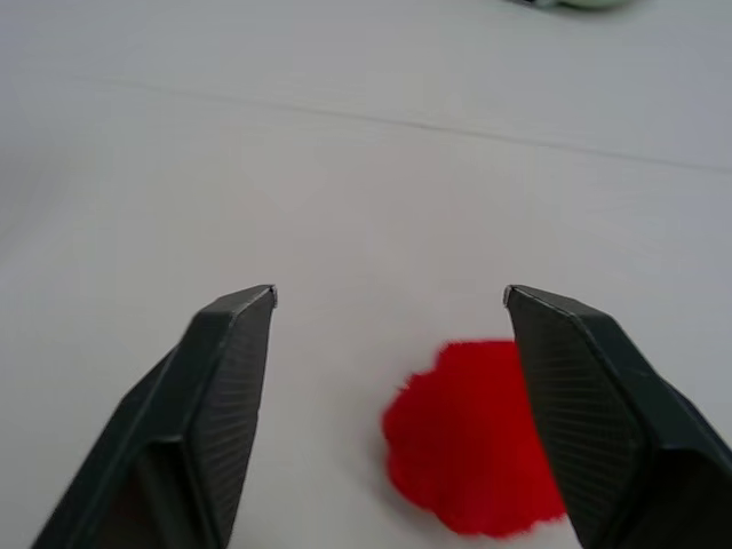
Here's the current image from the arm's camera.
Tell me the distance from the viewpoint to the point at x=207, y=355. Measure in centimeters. That's 6.5cm.
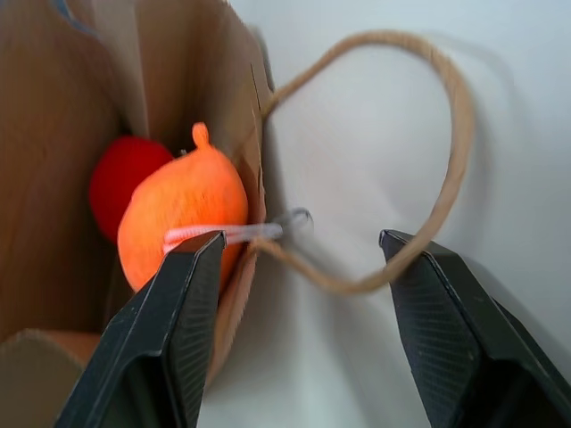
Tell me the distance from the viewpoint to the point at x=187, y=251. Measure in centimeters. That's 7.9cm.
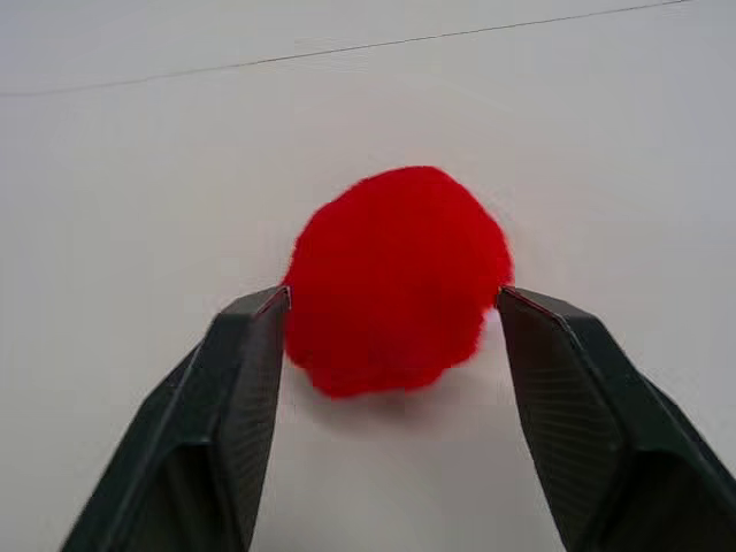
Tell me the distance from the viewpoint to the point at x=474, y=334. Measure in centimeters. That's 10.6cm.
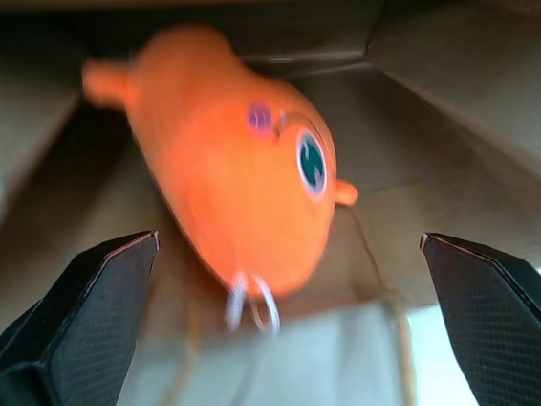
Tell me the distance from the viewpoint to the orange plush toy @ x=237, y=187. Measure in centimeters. That's 11.9cm.
